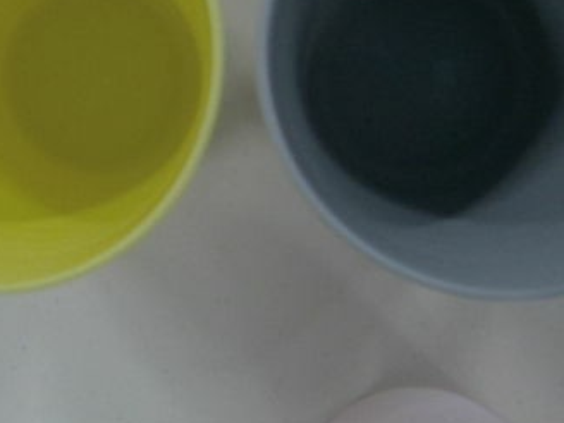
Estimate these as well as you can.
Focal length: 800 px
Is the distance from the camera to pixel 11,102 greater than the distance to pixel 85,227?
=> Yes.
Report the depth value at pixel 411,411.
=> Looks like 18.0 cm.
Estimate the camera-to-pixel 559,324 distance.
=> The depth is 21.3 cm.
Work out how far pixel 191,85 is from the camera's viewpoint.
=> Roughly 19.8 cm from the viewpoint.
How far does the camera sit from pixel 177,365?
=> About 21.3 cm from the camera.
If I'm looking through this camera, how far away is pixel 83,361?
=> 21.2 cm.
